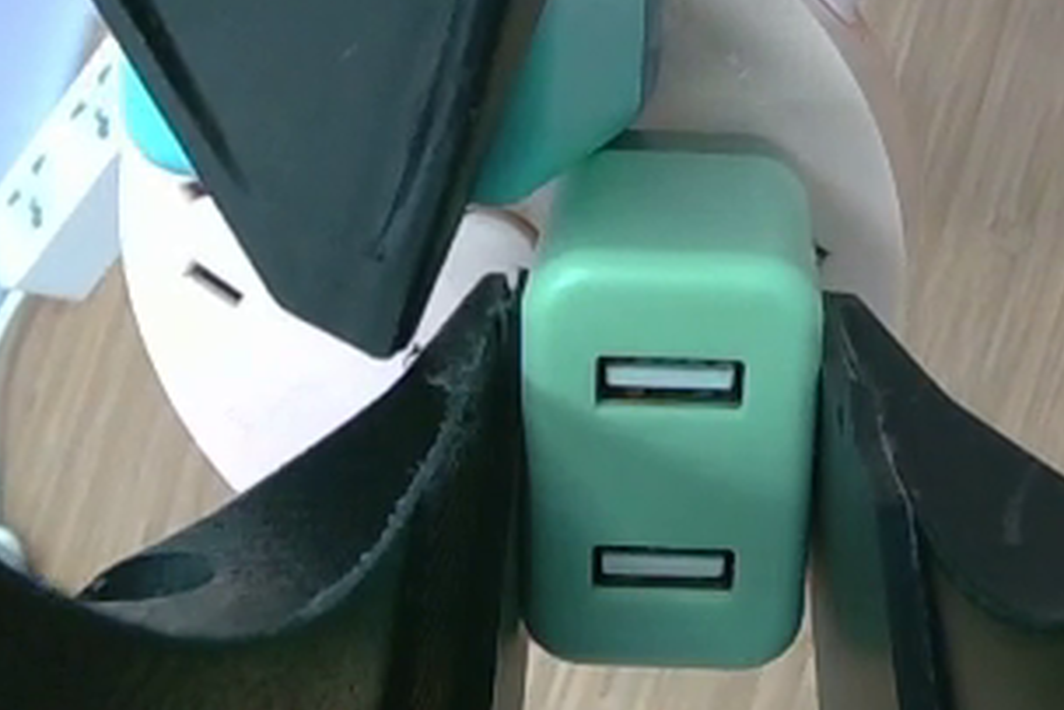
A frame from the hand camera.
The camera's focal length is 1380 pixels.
how long the plug in real life
I need it in cm.
5.1 centimeters

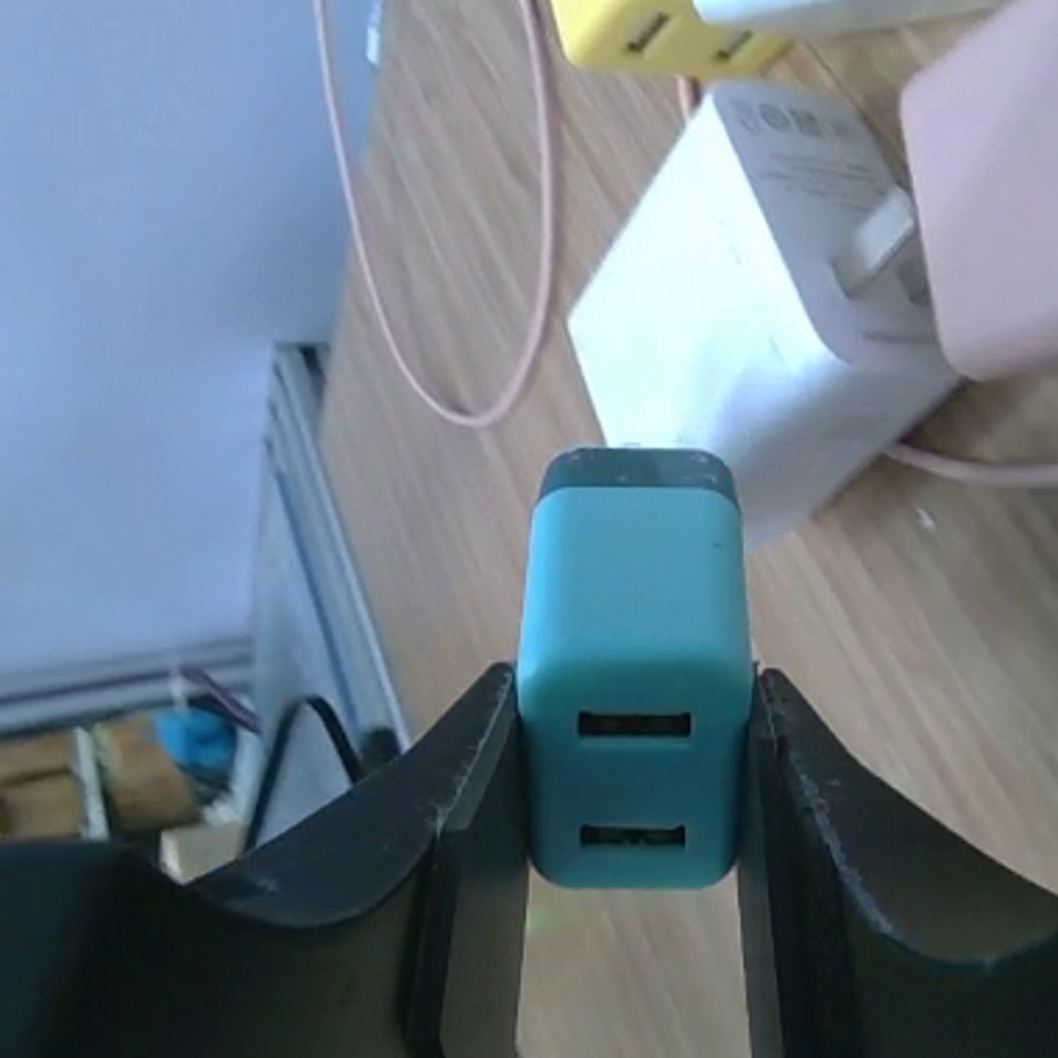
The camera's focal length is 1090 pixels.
how long the teal plug block in real life
I need it in cm.
5.4 centimeters

